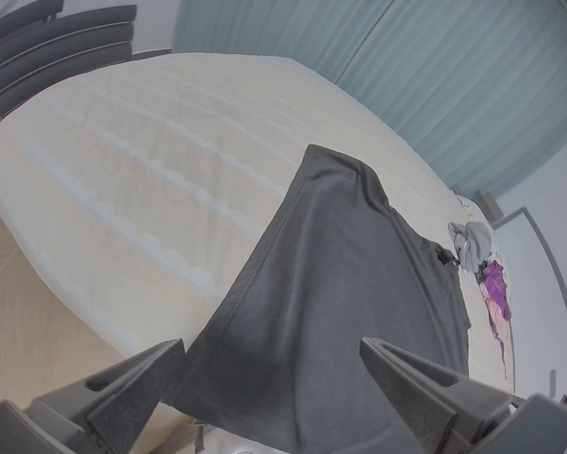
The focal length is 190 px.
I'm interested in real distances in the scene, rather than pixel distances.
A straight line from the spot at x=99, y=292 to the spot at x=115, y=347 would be 4.7 cm long.
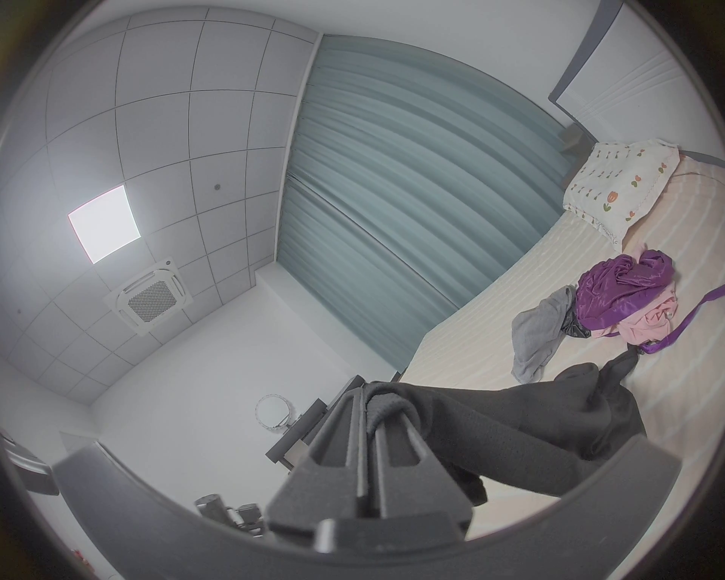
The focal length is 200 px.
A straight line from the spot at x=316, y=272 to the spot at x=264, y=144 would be 181.0 cm long.
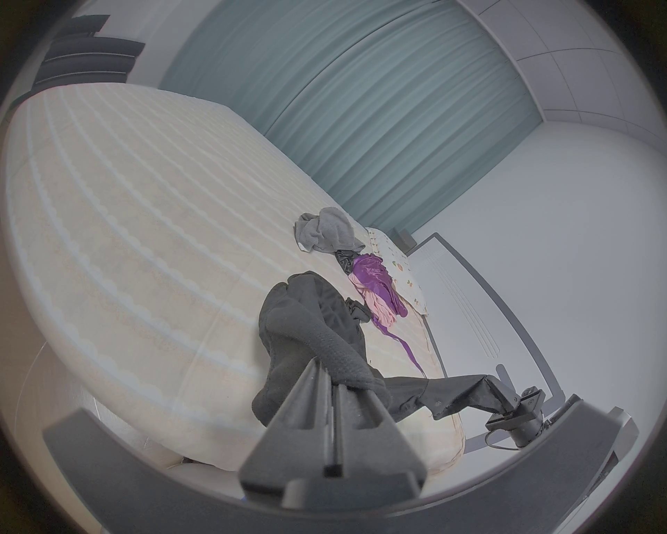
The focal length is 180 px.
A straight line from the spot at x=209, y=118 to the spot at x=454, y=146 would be 189.2 cm long.
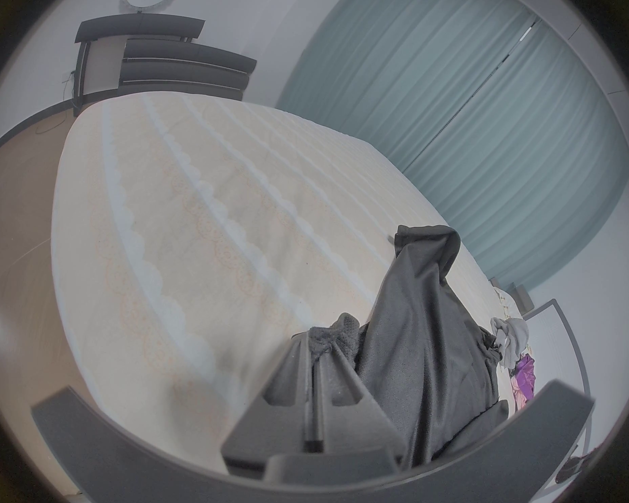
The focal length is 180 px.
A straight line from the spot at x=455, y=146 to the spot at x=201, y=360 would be 172.6 cm long.
